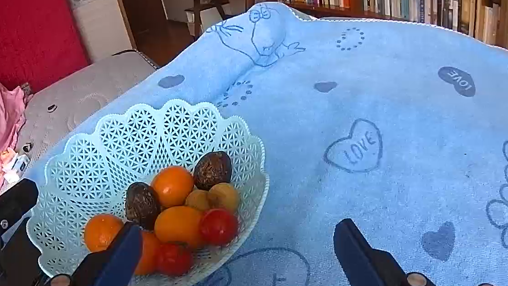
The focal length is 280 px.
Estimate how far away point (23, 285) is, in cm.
18.8
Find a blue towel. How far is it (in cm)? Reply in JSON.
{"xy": [462, 152], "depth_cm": 22.6}
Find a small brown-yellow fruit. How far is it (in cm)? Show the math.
Position in the image: (221, 195)
Endpoints: (208, 191), (239, 201)
Apparent span = √((239 - 208)² + (201 - 191)²) = 33 px
True span ≈ 2.7 cm
Depth = focal length × true span / apparent span = 280 × 2.7 / 33 = 22.9 cm
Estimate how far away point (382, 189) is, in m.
0.23
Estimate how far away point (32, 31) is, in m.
2.31
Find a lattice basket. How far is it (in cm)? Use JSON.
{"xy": [130, 146], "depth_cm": 29.9}
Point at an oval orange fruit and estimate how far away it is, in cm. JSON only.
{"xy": [173, 183], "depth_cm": 23.7}
